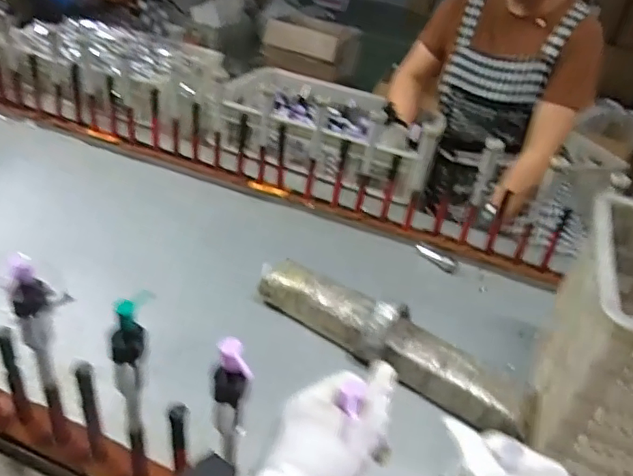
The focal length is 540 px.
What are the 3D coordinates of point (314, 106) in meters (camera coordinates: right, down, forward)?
(-0.007, -0.351, 1.456)

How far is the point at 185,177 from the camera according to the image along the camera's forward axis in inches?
44.89

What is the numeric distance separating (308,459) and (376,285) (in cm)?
70.9

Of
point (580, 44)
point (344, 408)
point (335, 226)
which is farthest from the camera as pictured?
point (580, 44)

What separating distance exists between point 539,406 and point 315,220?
0.56 meters

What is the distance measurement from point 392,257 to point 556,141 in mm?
472

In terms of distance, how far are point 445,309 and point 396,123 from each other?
19.76 inches

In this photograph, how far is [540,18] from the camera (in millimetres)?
1179

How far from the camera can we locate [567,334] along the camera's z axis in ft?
2.20

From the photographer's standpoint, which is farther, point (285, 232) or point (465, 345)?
point (285, 232)

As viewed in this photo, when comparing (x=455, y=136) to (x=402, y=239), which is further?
(x=455, y=136)

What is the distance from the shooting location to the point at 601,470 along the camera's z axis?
639 millimetres

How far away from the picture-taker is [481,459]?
361 mm

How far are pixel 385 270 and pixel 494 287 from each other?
0.674 feet

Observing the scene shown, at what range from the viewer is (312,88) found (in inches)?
58.04

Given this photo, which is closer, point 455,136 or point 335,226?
point 335,226

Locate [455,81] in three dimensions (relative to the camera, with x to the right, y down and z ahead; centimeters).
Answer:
(33.1, -37.2, 129.3)

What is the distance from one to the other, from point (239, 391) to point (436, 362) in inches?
14.48

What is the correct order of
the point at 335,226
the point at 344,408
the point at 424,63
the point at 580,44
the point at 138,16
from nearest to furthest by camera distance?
the point at 344,408
the point at 335,226
the point at 580,44
the point at 424,63
the point at 138,16

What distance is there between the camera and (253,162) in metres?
1.09

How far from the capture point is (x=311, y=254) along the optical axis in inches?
43.39

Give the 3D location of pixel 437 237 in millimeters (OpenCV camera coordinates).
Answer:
(229, -1, 1025)

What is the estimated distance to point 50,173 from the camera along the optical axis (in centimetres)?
109.0
